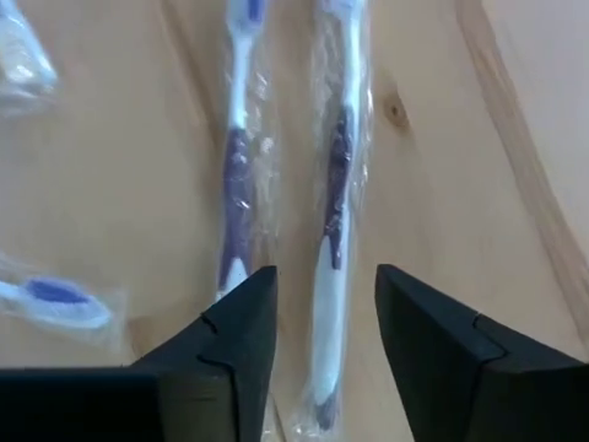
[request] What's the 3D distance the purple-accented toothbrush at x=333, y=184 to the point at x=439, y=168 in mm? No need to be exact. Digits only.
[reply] 42
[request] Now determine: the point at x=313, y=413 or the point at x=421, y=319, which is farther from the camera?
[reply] point at x=313, y=413
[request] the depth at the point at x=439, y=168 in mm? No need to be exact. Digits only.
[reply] 155
